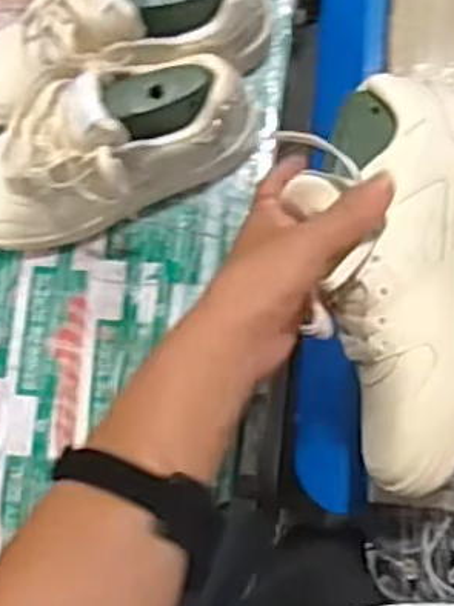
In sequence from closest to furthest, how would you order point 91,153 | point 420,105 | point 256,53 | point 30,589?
1. point 30,589
2. point 420,105
3. point 91,153
4. point 256,53

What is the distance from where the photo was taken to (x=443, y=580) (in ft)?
2.02

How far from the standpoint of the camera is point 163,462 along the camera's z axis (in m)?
0.45

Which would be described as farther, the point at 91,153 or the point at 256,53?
the point at 256,53

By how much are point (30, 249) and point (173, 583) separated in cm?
38.2

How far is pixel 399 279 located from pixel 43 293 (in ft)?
1.11

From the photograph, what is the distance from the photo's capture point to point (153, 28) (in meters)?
0.66

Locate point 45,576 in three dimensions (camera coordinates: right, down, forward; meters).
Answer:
(-0.082, 0.123, 0.407)

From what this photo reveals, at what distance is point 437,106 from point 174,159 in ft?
0.68

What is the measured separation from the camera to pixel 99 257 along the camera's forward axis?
75.3 cm

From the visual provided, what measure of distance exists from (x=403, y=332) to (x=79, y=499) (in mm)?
218

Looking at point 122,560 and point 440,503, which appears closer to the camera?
point 122,560

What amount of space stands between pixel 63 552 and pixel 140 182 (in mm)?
337

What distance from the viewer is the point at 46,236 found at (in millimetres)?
730

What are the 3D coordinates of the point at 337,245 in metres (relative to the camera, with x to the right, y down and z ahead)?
(0.063, -0.033, 0.510)

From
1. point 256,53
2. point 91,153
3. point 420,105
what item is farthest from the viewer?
point 256,53

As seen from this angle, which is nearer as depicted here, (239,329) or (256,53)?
(239,329)

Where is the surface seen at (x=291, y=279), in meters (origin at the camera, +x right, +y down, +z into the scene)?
(0.036, -0.014, 0.506)

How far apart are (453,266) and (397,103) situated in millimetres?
112

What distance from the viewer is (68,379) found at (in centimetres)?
74.8

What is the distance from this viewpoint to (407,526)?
622 mm

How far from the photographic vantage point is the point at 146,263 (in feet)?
2.44

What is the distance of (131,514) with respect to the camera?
0.43 metres
